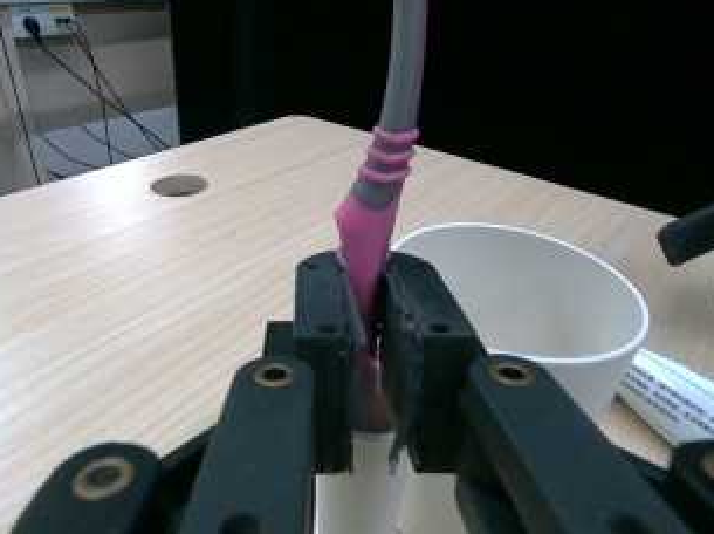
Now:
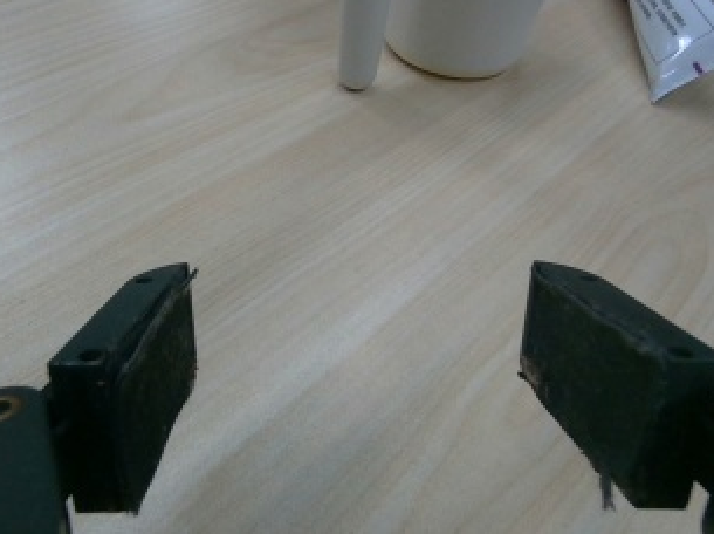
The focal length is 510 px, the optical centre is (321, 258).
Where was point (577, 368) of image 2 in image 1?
on the gripper
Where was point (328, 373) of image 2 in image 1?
out of view
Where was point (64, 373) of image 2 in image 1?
on the gripper
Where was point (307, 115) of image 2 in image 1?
out of view
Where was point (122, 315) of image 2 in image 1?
on the gripper
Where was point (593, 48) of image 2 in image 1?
[615, 440]
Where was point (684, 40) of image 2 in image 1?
out of view
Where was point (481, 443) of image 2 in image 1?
out of view
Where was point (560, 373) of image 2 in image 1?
on the gripper
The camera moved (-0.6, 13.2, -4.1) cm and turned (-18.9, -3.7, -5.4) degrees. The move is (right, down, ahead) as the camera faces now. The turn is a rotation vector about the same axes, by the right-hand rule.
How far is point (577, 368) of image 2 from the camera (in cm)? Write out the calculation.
Same point in image 1: it moves with the camera, so can't triangulate
Depth ≈ 8.1 cm
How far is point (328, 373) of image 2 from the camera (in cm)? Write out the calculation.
Same point in image 1: out of view, so can't triangulate
Depth ≈ 14.0 cm
